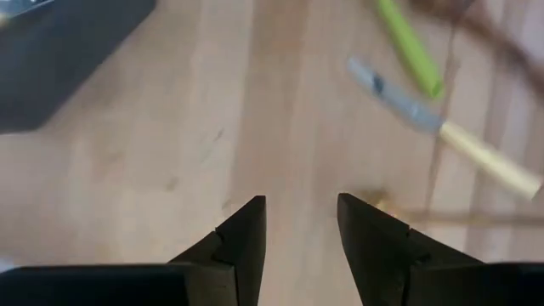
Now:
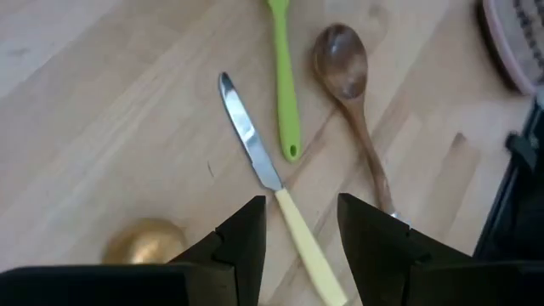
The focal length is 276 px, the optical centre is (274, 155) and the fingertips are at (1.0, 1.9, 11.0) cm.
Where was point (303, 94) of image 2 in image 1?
[418, 30]
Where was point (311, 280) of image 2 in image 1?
[501, 182]
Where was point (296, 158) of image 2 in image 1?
[441, 93]
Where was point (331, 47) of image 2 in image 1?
out of view
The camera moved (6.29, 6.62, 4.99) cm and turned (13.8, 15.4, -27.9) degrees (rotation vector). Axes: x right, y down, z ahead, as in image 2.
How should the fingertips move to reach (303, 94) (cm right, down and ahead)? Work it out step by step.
In image 1: (418, 30)
Lens distortion: small
With the camera's turn undone = (418, 30) rotated by (-13.8, -15.4, 27.9) degrees = (351, 162)
Disparity in y = 162 − 94 = 68 px
Pixels from centre = 162 − 155 = 7 px
Depth = (focal length × move down − pixels from centre × move ahead) ÷ disparity = (276 × 6.62 − 7 × 4.99) ÷ 68 = (1827.12 − 34.93) ÷ 68 = 1792.19 ÷ 68 = 26.4 cm
Right of the camera = (x − centre x) × depth ÷ focal length = (303 − 274) × 26.4 ÷ 276 = 2.8 cm
Down from the camera = (y − centre y) × depth ÷ focal length = (94 − 155) × 26.4 ÷ 276 = -5.8 cm
Offset = (right, down, depth) − fingertips = (2.8, -5.8, 26.4) − (1.0, 1.9, 11.0) = (1.8, -7.7, 15.4) cm
Between the fingers? no
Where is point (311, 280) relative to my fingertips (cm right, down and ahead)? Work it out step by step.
In image 1: (501, 182)
Lens distortion: small
With the camera's turn undone = (501, 182) rotated by (-13.8, -15.4, 27.9) degrees = (364, 322)
Disparity in x = 364 − 311 = 53 px
Pixels from centre = 364 − 274 = 90 px
Depth = (focal length × move right − pixels from centre × move ahead) ÷ disparity = (276 × 6.29 − 90 × 4.99) ÷ 53 = (1736.04 − 449.1) ÷ 53 = 1286.94 ÷ 53 = 24.3 cm
Right of the camera = (x − centre x) × depth ÷ focal length = (311 − 274) × 24.3 ÷ 276 = 3.3 cm
Down from the camera = (y − centre y) × depth ÷ focal length = (280 − 155) × 24.3 ÷ 276 = 11.0 cm
Offset = (right, down, depth) − fingertips = (3.3, 11.0, 24.3) − (1.0, 1.9, 11.0) = (2.3, 9.1, 13.3) cm
Between the fingers? no
